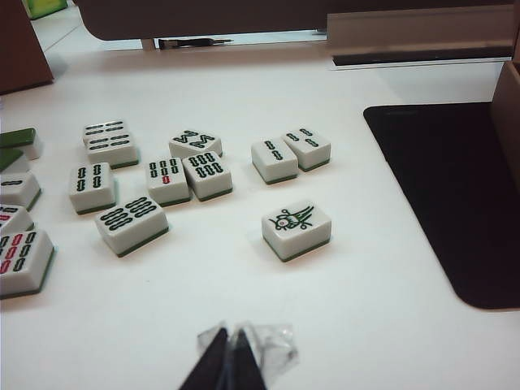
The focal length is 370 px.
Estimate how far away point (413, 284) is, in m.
0.247
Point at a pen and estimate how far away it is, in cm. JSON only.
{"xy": [196, 41], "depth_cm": 68.9}
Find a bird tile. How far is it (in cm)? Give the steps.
Pixel: (296, 230)
Edge pixels: (267, 242), (327, 215)
Apparent span = sqrt((327 - 267)^2 + (242 - 215)^2) = 66 px
Actual span ≈ 4.8 cm
Distance = focal length * actual span / apparent span = 370 * 4.8 / 66 = 26.9 cm
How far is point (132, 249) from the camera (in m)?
0.280
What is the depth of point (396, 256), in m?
0.267
